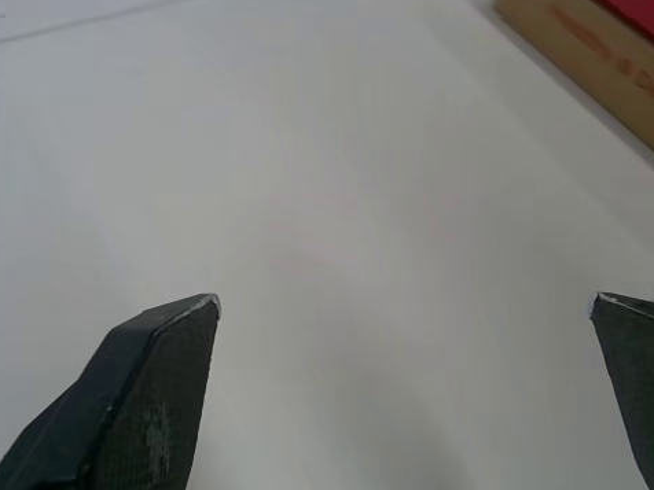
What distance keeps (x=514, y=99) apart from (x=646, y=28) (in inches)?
2.50

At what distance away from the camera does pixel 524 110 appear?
262 millimetres

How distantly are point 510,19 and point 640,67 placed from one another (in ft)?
0.273

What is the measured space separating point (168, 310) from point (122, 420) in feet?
0.094

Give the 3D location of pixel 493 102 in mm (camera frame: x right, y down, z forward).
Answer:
(83, -71, 264)

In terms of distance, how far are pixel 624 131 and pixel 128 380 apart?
0.876 feet

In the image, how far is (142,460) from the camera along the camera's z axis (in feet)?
0.216

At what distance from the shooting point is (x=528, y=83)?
0.274 m

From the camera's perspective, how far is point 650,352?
0.078m

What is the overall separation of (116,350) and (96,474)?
0.057 ft

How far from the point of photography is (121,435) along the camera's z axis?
0.062 m

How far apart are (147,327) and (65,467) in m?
0.023

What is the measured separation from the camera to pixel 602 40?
9.78 inches

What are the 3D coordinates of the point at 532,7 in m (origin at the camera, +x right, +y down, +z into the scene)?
(0.107, -0.124, 0.276)

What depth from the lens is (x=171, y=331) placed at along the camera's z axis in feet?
0.253

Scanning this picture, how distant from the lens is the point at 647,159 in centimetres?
24.8

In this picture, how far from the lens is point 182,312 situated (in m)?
0.084

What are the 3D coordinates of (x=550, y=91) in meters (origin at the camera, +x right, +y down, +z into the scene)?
(0.114, -0.079, 0.271)
